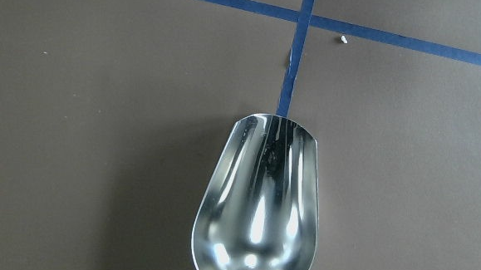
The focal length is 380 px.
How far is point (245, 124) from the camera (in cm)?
32.8
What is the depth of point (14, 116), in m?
0.337
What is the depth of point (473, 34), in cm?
34.5
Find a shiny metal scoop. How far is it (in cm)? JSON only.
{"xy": [255, 225], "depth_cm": 31.7}
